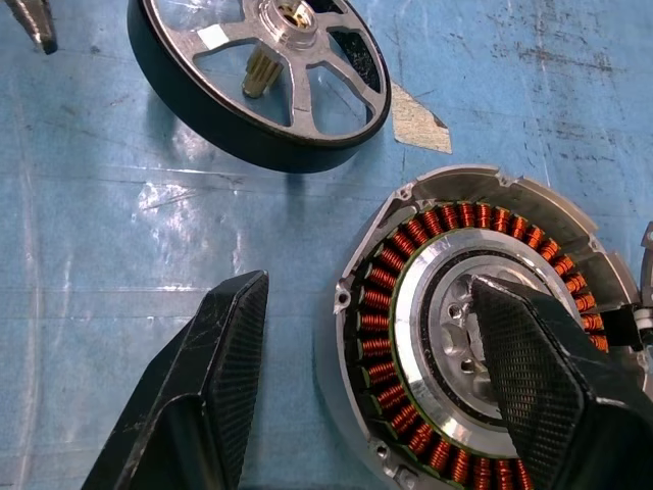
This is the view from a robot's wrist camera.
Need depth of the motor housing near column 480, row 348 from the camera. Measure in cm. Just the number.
10.4
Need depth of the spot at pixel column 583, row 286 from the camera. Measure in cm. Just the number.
12.4
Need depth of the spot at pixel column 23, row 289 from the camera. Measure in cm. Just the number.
10.5
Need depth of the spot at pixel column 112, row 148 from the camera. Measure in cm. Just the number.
12.1
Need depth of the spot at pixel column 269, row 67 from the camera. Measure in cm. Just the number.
12.7
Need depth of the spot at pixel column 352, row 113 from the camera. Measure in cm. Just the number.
15.0
